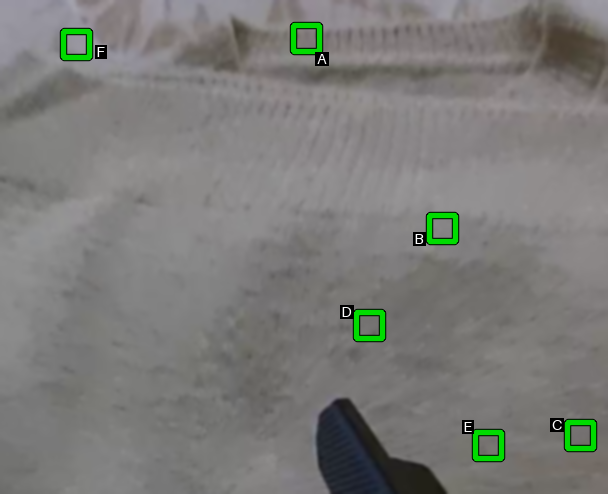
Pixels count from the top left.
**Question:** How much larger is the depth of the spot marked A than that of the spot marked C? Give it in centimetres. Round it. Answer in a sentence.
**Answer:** The spot marked A sits 9 cm further back.

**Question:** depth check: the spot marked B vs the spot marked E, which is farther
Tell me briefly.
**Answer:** Probably the spot marked B.

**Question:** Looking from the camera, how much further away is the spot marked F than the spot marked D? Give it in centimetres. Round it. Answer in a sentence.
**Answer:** The gap is 10 cm.

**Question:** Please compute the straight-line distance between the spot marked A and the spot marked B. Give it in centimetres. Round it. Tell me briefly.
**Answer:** About 11 cm.

